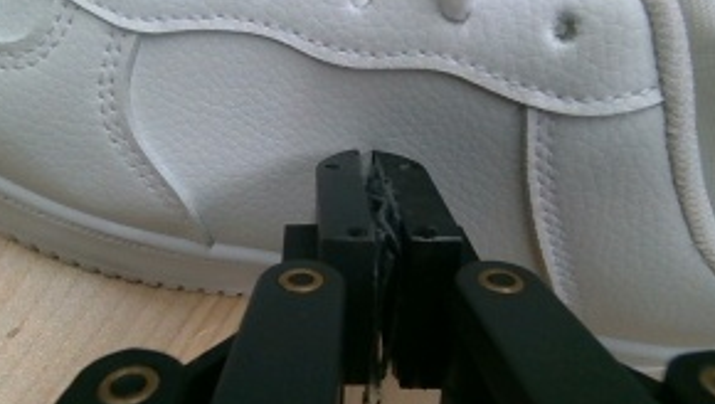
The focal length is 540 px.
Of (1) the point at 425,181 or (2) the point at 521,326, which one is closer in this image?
(2) the point at 521,326

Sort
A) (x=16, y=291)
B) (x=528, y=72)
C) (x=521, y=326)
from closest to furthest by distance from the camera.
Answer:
(x=521, y=326)
(x=528, y=72)
(x=16, y=291)

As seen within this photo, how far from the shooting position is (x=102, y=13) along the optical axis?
8.8 centimetres

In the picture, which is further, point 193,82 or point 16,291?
point 16,291

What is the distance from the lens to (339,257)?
0.257 ft

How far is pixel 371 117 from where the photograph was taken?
99mm

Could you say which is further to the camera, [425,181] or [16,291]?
[16,291]

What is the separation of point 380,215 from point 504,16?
0.124ft

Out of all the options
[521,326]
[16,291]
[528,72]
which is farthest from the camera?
[16,291]

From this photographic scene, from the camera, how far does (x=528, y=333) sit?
0.065 meters

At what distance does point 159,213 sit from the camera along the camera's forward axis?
0.341 ft

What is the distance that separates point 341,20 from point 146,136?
42 mm

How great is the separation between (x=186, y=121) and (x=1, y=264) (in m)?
0.071

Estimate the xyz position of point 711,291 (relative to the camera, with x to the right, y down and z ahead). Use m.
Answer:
(0.066, 0.017, 0.105)

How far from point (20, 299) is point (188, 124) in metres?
0.070

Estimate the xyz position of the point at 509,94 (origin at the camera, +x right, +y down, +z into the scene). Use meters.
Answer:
(0.025, -0.018, 0.092)

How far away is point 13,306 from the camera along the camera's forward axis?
12.4 centimetres

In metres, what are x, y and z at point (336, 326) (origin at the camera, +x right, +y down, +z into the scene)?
(-0.003, 0.015, 0.065)

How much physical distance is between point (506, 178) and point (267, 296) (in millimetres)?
53

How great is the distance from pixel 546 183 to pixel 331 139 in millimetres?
40

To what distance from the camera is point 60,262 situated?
0.131 metres

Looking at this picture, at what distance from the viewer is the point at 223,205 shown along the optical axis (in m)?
0.106

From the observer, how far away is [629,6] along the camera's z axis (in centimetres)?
8.4
